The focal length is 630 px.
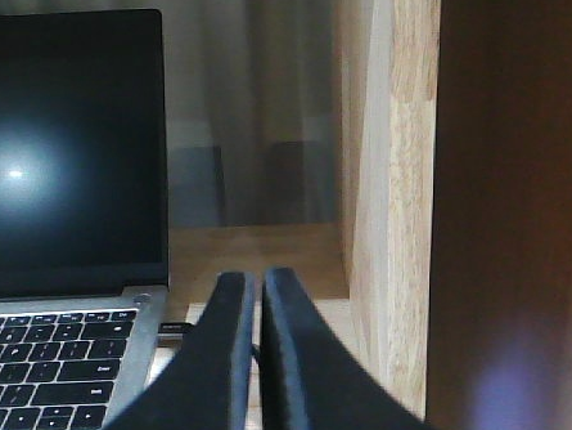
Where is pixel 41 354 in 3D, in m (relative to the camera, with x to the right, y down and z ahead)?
(-0.154, 0.088, 0.408)

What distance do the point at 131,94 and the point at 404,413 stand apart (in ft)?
1.48

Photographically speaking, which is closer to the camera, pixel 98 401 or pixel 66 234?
pixel 98 401

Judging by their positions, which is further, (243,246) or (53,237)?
(243,246)

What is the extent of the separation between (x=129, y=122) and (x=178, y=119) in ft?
0.42

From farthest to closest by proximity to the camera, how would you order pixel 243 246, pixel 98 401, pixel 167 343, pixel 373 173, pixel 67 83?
1. pixel 243 246
2. pixel 67 83
3. pixel 167 343
4. pixel 98 401
5. pixel 373 173

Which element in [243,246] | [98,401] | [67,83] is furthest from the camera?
[243,246]

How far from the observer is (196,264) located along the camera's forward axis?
53.2 centimetres

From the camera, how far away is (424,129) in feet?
0.84

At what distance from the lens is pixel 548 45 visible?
42.2 cm

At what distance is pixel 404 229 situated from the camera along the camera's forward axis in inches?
10.85

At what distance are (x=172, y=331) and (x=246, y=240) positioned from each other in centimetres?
15.2

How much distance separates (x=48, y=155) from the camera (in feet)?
1.61

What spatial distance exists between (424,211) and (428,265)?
2.7 cm

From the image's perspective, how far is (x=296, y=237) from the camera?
22.39 inches

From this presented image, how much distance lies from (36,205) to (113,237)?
6.6 cm

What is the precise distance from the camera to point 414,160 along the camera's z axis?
0.863 feet

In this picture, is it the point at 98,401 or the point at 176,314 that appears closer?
the point at 98,401

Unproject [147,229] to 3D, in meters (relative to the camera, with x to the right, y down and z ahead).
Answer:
(-0.107, 0.011, 0.491)

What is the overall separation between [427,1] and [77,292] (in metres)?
0.36

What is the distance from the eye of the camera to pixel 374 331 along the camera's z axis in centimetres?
33.8

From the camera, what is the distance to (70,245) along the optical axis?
0.49 meters

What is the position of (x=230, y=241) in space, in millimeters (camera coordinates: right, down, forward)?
(-49, 23, 572)
